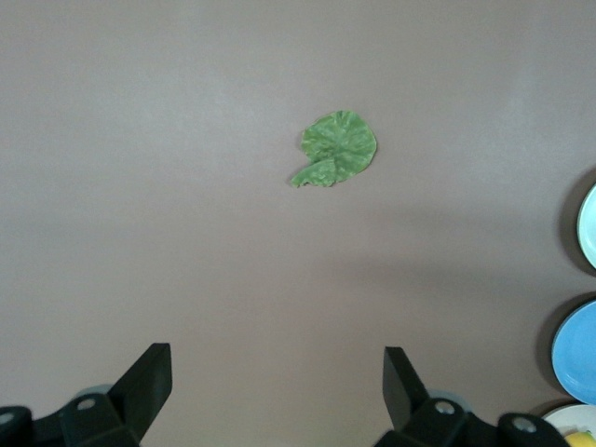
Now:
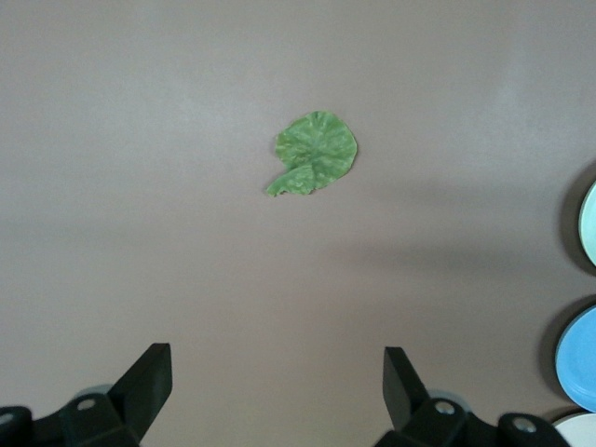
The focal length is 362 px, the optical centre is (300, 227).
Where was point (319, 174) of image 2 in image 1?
[340, 168]
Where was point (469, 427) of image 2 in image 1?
on the gripper
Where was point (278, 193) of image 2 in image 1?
[302, 184]
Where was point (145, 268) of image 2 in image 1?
[172, 249]
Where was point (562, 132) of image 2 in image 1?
[565, 140]
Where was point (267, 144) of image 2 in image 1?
[294, 139]
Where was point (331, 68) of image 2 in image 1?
[356, 72]
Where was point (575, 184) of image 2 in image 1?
[575, 189]
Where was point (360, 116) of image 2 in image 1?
[381, 117]
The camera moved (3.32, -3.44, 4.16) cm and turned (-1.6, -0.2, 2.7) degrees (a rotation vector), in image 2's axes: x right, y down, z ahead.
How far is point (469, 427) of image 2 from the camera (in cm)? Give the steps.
Same point in image 1: it moves with the camera, so can't triangulate
Depth by eye ≈ 10.1 cm
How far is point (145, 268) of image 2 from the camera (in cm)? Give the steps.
Same point in image 1: (172, 249)
Lens distortion: small
Without the rotation = (172, 249) rotated by (1.6, 0.2, -2.7) degrees = (175, 245)
Shift in x = 175 - 145 = 30 px
Pixels from centre = 175 - 300 = -125 px
Depth = (focal length * move right - pixels from centre * move ahead) / shift = (362 * 3.32 - (-125) * 4.16) / 30 = (1201.84 - (-520)) / 30 = 1721.84 / 30 = 57.4 cm
